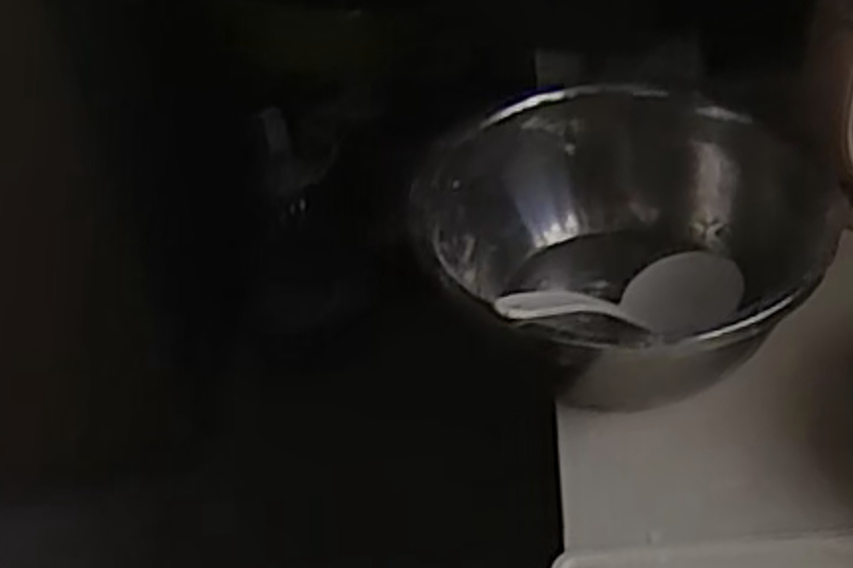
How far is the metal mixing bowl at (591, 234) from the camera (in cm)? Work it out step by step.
Edge pixels: (407, 229), (843, 229)
Actual span ≈ 26.3 cm
Span in the image = 843 - 407 = 436 px
Focal length ≈ 1140 px
Depth = focal length × actual span / span in the image = 1140 × 26.3 / 436 = 68.8 cm
